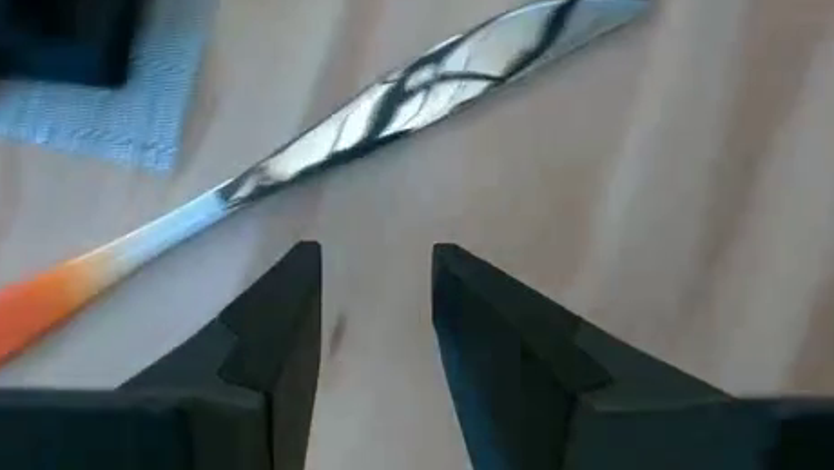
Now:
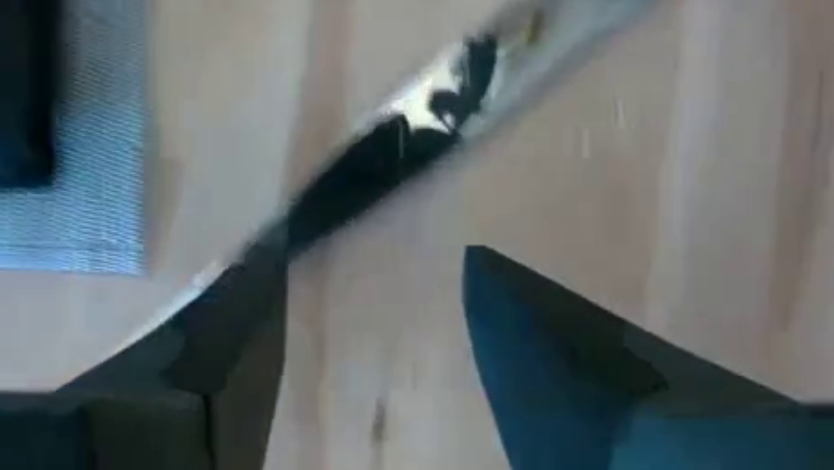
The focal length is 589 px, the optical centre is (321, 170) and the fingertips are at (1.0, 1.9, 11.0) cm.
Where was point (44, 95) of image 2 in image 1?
[129, 16]
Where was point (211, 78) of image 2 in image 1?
[258, 30]
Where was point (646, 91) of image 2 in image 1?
[607, 104]
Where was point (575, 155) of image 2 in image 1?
[537, 147]
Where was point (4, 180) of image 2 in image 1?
[84, 79]
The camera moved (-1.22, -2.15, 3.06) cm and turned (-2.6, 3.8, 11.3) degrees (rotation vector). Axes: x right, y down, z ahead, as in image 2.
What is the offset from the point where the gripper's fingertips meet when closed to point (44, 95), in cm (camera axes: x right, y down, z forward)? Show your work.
In image 1: (129, 16)
Lens distortion: small
Without the rotation = (129, 16) rotated by (2.6, -3.8, -11.3) degrees = (52, 29)
Disparity in y = 29 - 95 = -66 px
Pixels from centre = 29 - 170 = -141 px
Depth = (focal length · move down - pixels from centre · move ahead) / disparity = (589 · (-2.15) - (-141) · 3.06) / (-66) = (-1266.35 - (-431.46)) / (-66) = -834.89 / (-66) = 12.6 cm
Right of the camera = (x - centre x) · depth / focal length = (44 - 321) · 12.6 / 589 = -5.9 cm
Down from the camera = (y - centre y) · depth / focal length = (95 - 170) · 12.6 / 589 = -1.6 cm
Offset = (right, down, depth) - fingertips = (-5.9, -1.6, 12.6) - (1.0, 1.9, 11.0) = (-6.9, -3.5, 1.6) cm
If I closed now, would that point be between the fingertips? no
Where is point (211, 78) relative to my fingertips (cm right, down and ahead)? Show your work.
In image 1: (258, 30)
Lens distortion: small
Without the rotation = (258, 30) rotated by (2.6, -3.8, -11.3) degrees = (188, 19)
Disparity in y = 19 - 78 = -59 px
Pixels from centre = 19 - 170 = -151 px
Depth = (focal length · move down - pixels from centre · move ahead) / disparity = (589 · (-2.15) - (-151) · 3.06) / (-59) = (-1266.35 - (-462.06)) / (-59) = -804.29 / (-59) = 13.6 cm
Right of the camera = (x - centre x) · depth / focal length = (211 - 321) · 13.6 / 589 = -2.5 cm
Down from the camera = (y - centre y) · depth / focal length = (78 - 170) · 13.6 / 589 = -2.1 cm
Offset = (right, down, depth) - fingertips = (-2.5, -2.1, 13.6) - (1.0, 1.9, 11.0) = (-3.5, -4.0, 2.6) cm
If I closed now, would that point be between the fingertips? no
